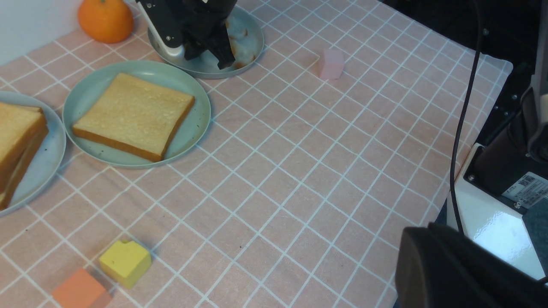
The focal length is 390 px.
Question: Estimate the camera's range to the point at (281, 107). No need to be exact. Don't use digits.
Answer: Six hundred sixty-six millimetres

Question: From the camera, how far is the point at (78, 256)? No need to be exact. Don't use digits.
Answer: Four hundred thirty-nine millimetres

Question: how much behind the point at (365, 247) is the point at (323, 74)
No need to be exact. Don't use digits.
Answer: One hundred eighty-nine millimetres

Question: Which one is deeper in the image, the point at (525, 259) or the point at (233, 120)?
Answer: The point at (233, 120)

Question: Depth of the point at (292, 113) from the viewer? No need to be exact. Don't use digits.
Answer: Six hundred sixty-three millimetres

